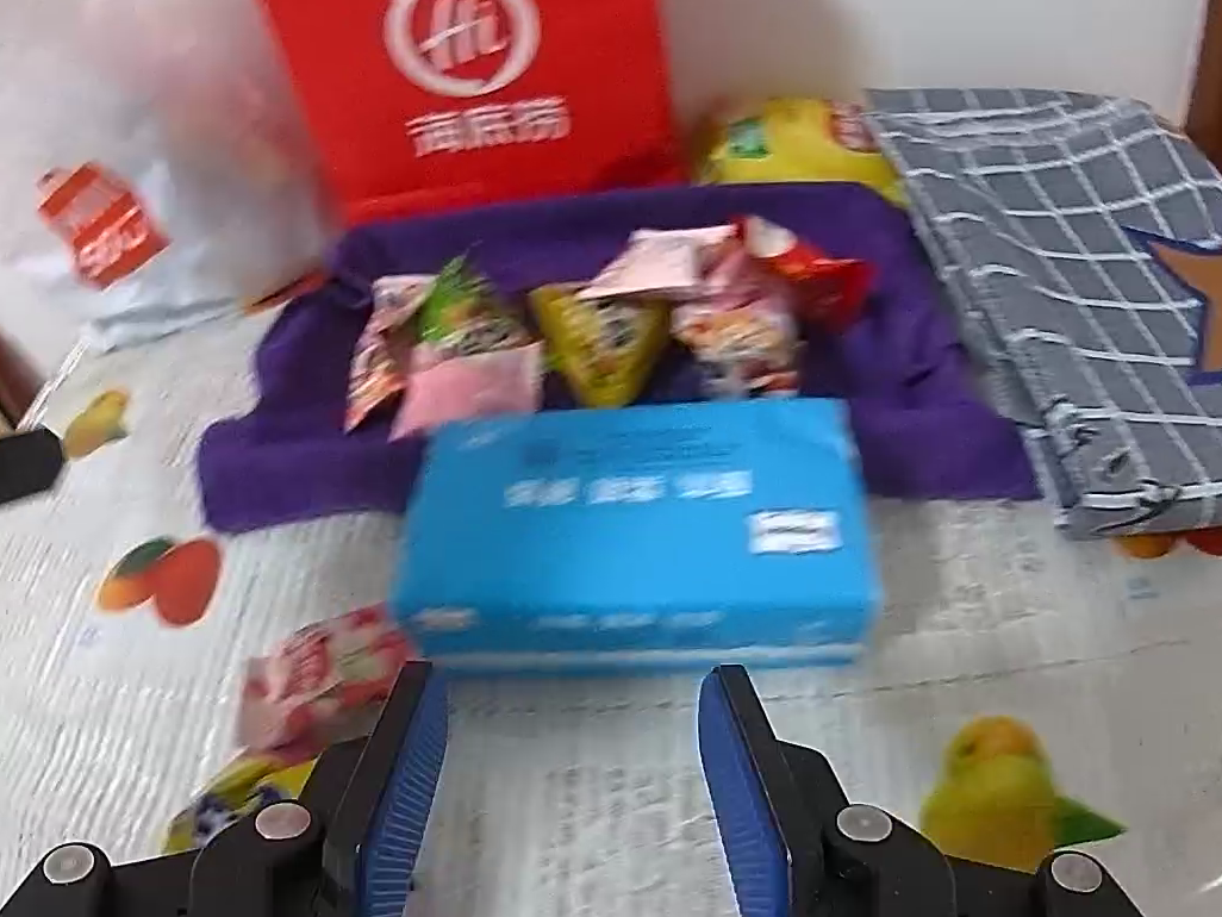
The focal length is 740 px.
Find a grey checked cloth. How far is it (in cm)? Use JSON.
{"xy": [1032, 188], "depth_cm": 36.7}
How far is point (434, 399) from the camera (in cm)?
33.7
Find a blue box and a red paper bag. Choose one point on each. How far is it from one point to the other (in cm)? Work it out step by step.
Blue box: pixel (641, 537), depth ≈ 22.8 cm
Red paper bag: pixel (462, 5), depth ≈ 33.8 cm
Offset across the image ≈ 29.7 cm
Depth offset = 33.8 - 22.8 = 11.0 cm
Straight-line distance = √(offset across the image² + depth offset²) = √(29.7² + 11.0²) = 31.7 cm
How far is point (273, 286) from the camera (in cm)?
48.0
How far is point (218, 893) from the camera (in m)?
0.06
